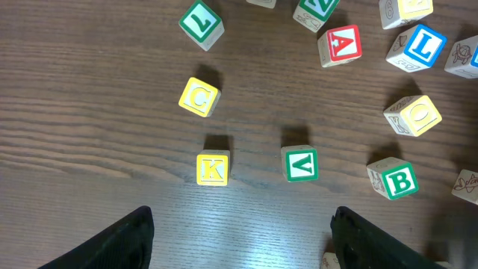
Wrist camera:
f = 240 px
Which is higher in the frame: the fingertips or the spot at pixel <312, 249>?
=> In the frame, the fingertips appear higher than the spot at pixel <312, 249>.
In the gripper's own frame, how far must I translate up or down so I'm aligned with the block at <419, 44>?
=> It's 50 mm up.
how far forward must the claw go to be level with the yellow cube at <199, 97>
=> 151 mm ahead.
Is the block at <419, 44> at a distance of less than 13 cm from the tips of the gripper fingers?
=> no
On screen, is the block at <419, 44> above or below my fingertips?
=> The block at <419, 44> appears above the fingertips in the picture.
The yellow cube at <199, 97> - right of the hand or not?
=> no
